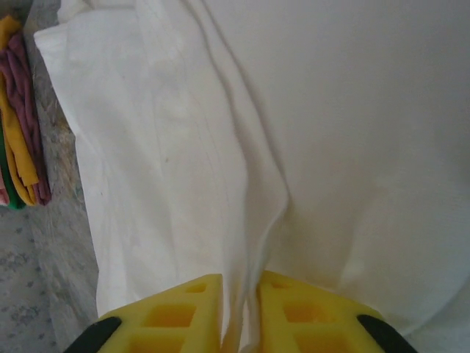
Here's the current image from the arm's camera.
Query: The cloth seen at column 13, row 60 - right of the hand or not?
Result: no
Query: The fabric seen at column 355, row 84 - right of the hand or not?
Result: yes
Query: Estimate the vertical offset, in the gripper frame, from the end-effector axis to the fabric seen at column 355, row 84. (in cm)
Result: Go 6.0 cm up.
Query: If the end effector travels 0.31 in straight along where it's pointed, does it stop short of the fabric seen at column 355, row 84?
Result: yes
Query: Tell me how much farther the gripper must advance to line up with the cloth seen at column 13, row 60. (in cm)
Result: 29.0 cm or so.
